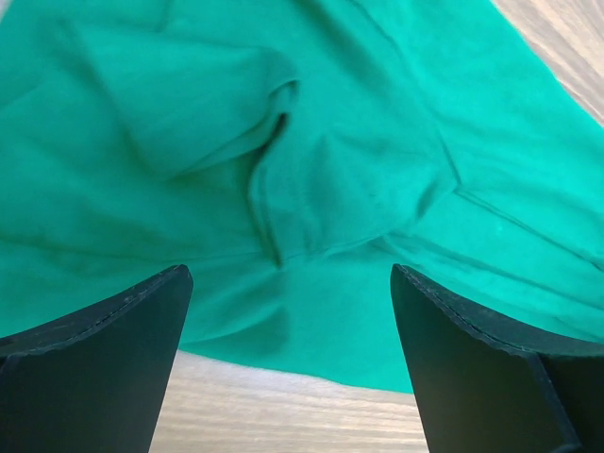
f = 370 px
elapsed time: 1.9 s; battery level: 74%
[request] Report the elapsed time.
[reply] 1.9 s
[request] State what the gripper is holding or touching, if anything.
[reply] The gripper's jaws are open and don't appear to be holding anything.
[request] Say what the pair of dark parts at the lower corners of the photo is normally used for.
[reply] They are normally used for grasping and picking up objects.
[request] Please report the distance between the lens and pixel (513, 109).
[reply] 24.2 cm
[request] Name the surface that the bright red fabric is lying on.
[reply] The fabric is green, on a wood-look surface.
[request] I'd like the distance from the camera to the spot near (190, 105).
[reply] 16.5 cm
